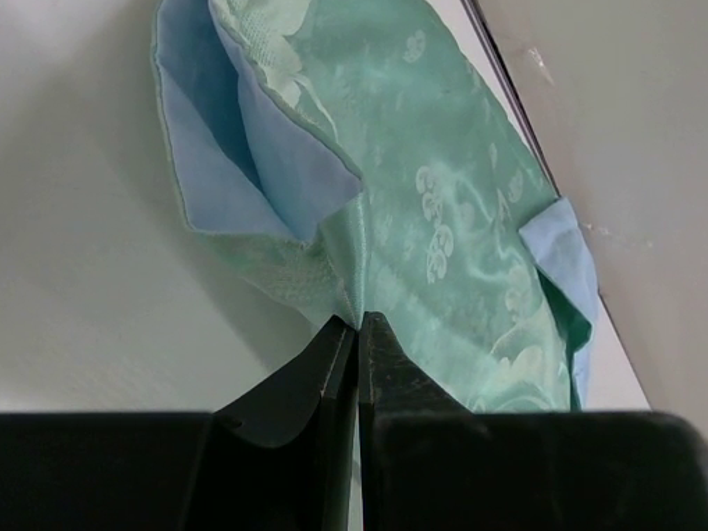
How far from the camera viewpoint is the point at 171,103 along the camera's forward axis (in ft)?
0.720

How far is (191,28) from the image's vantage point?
0.242 metres

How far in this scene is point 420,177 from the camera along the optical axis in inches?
14.97

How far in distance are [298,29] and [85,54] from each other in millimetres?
121

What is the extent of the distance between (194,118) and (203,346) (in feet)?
0.332

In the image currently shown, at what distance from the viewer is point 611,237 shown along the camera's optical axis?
62.8 centimetres

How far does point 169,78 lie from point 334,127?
0.118 metres

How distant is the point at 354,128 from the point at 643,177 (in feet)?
1.240

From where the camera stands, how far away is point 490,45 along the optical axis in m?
0.524

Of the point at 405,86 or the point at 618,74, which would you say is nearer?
the point at 405,86

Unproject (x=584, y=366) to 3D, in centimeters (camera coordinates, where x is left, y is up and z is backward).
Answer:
(-22.6, -9.9, -52.3)

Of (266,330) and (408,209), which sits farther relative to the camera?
(408,209)

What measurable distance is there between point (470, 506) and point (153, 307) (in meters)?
0.229

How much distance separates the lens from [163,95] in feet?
0.724

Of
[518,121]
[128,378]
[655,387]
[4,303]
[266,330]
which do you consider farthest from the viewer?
[655,387]

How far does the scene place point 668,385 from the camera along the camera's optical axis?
29.87 inches

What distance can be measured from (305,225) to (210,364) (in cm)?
12.3

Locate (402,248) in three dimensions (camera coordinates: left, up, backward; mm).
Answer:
(-32, 11, -356)

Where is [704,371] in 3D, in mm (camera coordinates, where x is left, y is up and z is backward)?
(-474, -144, -710)

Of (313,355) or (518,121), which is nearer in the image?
(313,355)

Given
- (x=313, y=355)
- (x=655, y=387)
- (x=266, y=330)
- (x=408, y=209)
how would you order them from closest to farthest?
(x=313, y=355), (x=266, y=330), (x=408, y=209), (x=655, y=387)

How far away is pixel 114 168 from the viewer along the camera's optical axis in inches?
9.31

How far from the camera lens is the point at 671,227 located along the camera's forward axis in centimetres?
58.4
